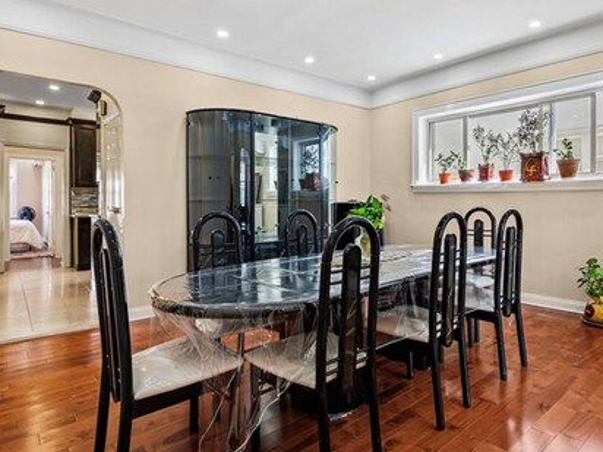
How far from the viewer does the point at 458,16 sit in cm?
340

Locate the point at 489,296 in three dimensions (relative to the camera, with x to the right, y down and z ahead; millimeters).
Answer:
(1255, 462, 2722)

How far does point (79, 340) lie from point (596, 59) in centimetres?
502

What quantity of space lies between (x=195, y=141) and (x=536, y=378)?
3.53 meters

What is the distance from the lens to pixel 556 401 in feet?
7.26

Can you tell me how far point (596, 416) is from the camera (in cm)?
204

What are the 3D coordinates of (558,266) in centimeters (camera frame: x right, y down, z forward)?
(253, 40, 393)

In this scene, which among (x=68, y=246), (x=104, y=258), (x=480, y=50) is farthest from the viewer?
(x=68, y=246)

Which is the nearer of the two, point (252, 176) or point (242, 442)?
point (242, 442)

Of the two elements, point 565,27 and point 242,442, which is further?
point 565,27

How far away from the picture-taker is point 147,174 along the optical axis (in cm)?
411

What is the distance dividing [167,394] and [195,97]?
336 cm

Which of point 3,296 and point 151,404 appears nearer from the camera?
point 151,404

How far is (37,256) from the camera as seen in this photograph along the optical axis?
9167 mm

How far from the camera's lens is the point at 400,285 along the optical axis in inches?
89.0

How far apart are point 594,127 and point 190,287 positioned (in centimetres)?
391

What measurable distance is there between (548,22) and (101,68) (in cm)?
397

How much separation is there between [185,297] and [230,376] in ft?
1.22

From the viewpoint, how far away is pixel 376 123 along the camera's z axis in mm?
5827

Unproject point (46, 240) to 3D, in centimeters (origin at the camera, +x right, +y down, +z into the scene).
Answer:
(-582, 29, 1059)

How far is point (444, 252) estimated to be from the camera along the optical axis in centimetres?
210

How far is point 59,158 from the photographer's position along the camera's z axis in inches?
316

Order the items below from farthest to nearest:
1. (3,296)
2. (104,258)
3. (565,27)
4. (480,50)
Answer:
(3,296), (480,50), (565,27), (104,258)
